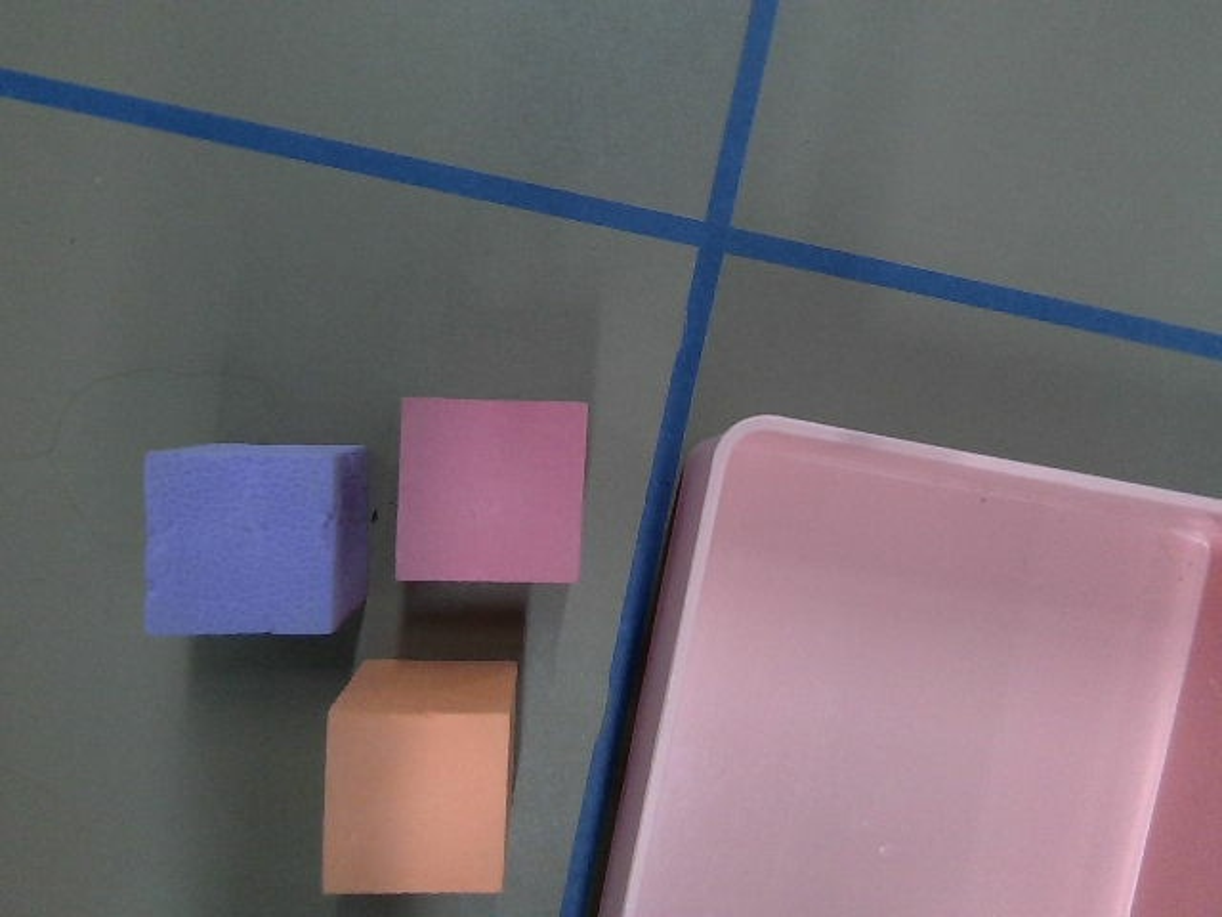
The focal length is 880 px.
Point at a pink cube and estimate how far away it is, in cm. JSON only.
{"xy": [489, 469], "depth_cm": 28.5}
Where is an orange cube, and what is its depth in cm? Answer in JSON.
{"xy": [417, 730], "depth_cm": 28.7}
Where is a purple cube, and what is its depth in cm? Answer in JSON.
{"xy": [256, 549], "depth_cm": 28.0}
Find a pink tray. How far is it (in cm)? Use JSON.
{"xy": [930, 696], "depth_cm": 35.6}
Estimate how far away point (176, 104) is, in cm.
32.7
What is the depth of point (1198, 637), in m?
0.362
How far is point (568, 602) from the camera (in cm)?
34.9
